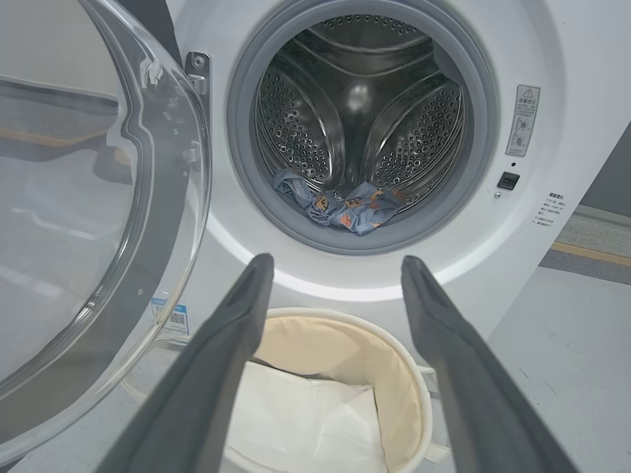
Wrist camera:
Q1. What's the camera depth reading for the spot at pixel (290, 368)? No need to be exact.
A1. 58 centimetres, roughly.

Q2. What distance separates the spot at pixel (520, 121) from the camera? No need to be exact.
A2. I'd say 36 centimetres.

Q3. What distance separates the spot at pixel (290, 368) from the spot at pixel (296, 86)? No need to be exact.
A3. Best guess: 58 centimetres.

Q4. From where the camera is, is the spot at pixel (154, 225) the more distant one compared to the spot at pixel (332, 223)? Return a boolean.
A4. false

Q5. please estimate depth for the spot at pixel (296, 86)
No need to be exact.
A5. I'd say 71 centimetres.

